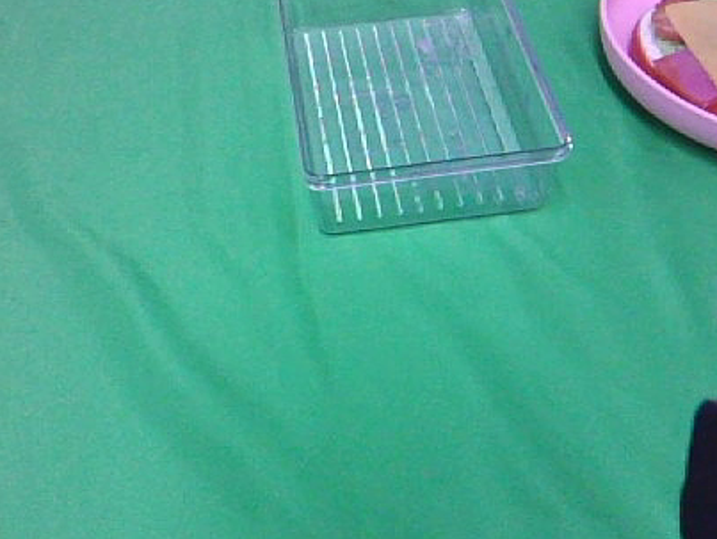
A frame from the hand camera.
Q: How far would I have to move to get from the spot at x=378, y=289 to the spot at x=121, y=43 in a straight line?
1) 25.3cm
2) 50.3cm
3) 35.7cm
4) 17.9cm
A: 1)
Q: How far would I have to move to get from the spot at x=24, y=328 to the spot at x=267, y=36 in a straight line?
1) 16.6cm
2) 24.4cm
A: 2)
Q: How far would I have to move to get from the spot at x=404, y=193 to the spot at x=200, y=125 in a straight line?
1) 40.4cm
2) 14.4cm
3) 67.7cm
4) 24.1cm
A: 2)
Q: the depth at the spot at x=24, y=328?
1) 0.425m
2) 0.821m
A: 1)
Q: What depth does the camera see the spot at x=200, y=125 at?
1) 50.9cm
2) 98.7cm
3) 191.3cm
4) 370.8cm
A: 1)
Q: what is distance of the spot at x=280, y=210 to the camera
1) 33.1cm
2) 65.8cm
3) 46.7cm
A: 3)
